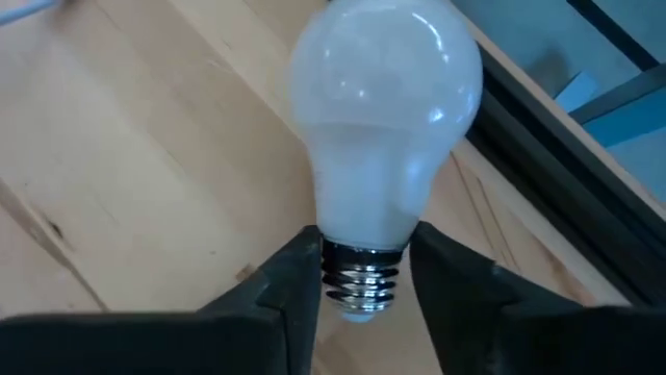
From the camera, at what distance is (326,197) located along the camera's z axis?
100 mm

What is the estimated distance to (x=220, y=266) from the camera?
4.79 inches

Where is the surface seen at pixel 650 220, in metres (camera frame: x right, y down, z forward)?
(0.126, 0.012, 0.133)

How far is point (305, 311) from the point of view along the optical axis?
0.290ft

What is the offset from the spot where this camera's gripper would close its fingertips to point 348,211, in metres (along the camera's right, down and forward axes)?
(-0.006, -0.012, -0.012)

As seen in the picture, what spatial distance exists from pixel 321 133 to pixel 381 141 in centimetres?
1.7

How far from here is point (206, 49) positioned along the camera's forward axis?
13.9cm

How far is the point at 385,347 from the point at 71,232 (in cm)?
11.8

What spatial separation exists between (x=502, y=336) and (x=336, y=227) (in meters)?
0.052

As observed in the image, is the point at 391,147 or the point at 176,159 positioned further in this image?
the point at 176,159

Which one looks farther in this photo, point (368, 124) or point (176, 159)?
point (176, 159)

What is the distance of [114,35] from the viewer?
0.445 feet

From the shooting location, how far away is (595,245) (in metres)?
0.136

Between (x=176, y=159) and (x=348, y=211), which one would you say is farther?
(x=176, y=159)

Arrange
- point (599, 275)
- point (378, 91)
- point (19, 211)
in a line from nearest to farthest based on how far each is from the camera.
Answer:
point (378, 91), point (19, 211), point (599, 275)

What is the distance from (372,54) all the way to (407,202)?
0.041 metres

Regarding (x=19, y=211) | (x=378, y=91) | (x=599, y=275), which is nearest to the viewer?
(x=378, y=91)

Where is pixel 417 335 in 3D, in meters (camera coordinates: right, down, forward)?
(0.032, 0.054, 0.125)

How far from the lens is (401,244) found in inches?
3.99

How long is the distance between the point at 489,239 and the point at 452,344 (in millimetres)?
71

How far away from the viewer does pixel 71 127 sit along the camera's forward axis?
125 mm

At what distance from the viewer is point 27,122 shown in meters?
0.124

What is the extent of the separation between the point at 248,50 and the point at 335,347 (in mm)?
121

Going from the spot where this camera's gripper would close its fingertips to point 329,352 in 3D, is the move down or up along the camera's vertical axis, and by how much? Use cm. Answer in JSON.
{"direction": "down", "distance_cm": 3.9}

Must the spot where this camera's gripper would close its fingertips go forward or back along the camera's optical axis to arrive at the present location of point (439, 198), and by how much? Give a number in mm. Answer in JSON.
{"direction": "forward", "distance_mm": 29}

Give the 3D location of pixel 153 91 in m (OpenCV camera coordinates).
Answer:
(-0.070, -0.038, 0.132)

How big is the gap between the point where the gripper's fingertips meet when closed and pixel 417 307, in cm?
3.9
